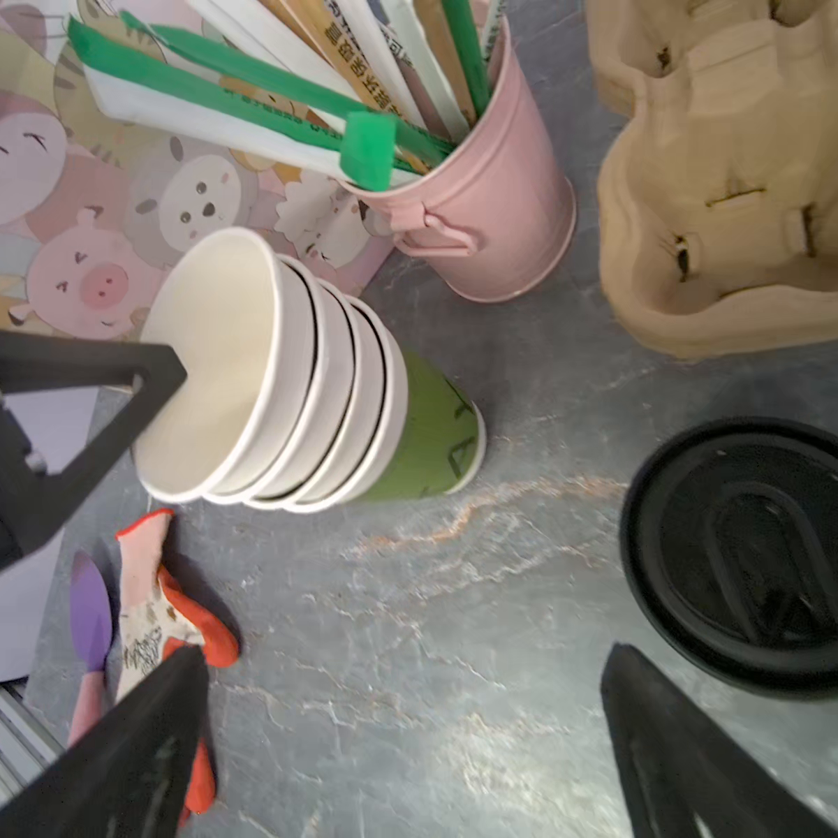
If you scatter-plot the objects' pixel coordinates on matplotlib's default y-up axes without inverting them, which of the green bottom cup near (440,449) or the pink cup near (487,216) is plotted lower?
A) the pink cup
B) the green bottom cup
A) the pink cup
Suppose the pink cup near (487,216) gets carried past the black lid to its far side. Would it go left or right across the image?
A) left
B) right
B) right
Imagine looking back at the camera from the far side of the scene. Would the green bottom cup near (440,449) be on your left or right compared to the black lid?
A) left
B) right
B) right
